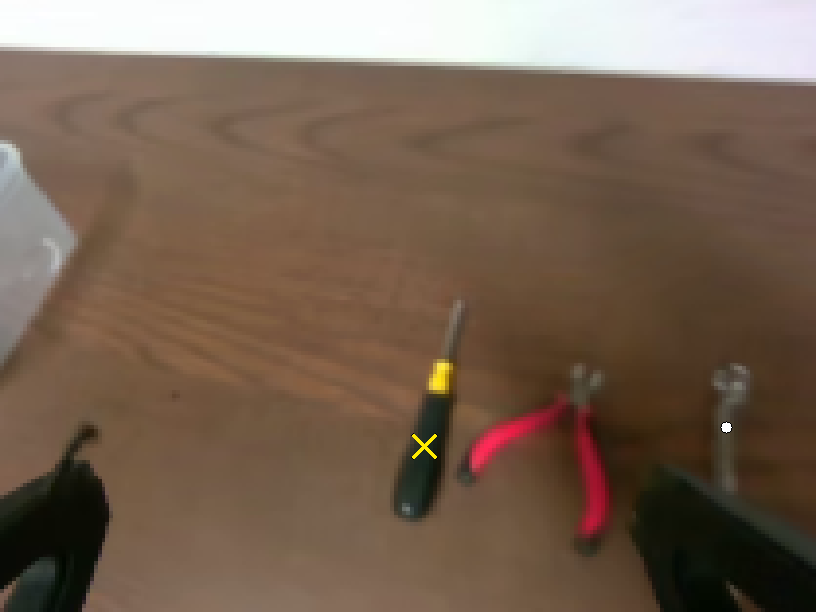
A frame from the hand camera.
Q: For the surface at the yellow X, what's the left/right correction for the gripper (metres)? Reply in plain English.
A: The side-to-side move that centers the gripper on the surface at the yellow X is 0.03 meters right.
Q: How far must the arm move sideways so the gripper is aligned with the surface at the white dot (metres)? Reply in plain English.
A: In the left-right direction, the surface at the white dot is displaced from the claw by 0.21 meters right.
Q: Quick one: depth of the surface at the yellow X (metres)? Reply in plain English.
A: Relative to the camera, the surface at the yellow X sits at a depth of 0.32 meters.
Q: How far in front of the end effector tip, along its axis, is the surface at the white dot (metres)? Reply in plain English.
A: The fingertips would draw level with the surface at the white dot after a forward move of 0.19 meters.
